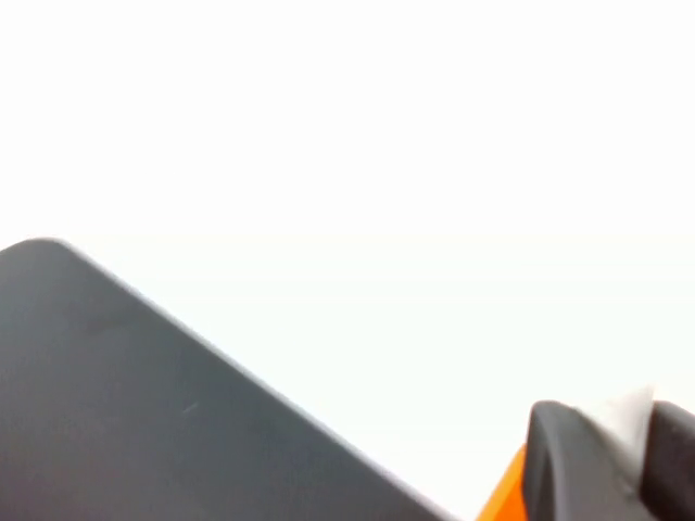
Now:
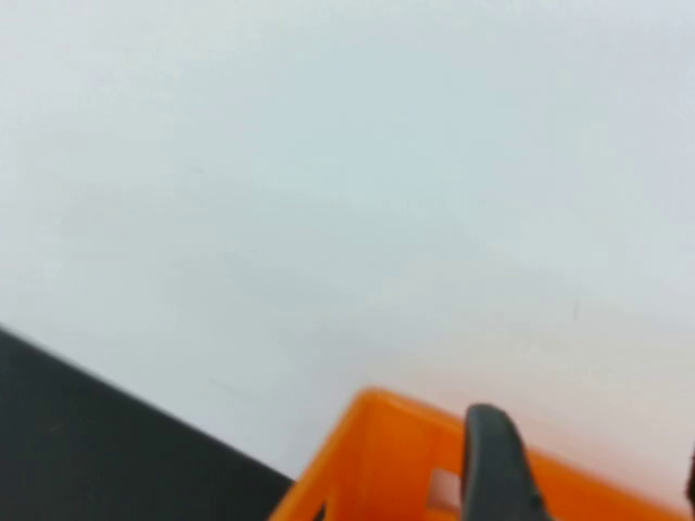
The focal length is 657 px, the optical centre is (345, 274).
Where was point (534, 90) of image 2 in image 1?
out of view
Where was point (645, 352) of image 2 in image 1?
out of view
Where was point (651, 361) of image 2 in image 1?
out of view
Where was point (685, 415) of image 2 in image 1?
out of view
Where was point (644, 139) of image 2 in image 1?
out of view
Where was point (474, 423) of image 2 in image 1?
on the gripper
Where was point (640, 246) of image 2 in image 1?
out of view
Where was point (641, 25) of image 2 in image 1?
out of view
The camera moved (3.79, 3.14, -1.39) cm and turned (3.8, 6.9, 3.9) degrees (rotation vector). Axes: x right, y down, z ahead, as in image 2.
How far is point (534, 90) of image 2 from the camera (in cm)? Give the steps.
Same point in image 1: out of view, so can't triangulate
Depth by eye ≈ 23.2 cm
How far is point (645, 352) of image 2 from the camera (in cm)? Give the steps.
Same point in image 1: out of view, so can't triangulate
Depth by eye ≈ 25.2 cm
